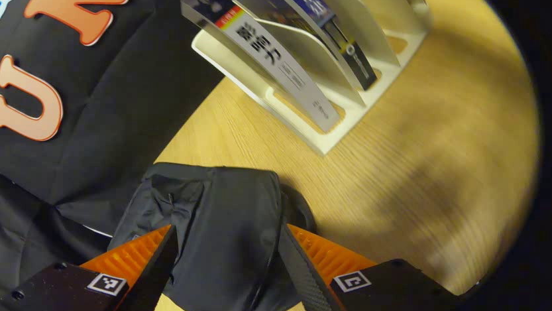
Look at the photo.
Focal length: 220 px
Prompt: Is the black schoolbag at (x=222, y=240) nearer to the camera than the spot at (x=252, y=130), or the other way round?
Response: the black schoolbag at (x=222, y=240)

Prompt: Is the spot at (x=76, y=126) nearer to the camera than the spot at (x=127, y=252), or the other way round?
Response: the spot at (x=127, y=252)

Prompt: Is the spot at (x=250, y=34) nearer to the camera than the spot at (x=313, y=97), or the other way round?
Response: the spot at (x=250, y=34)

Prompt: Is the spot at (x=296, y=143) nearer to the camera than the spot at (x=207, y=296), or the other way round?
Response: the spot at (x=207, y=296)

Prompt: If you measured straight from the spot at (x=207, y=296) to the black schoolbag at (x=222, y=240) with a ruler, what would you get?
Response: 9.2 cm

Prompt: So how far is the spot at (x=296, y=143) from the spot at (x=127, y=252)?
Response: 27.3 cm

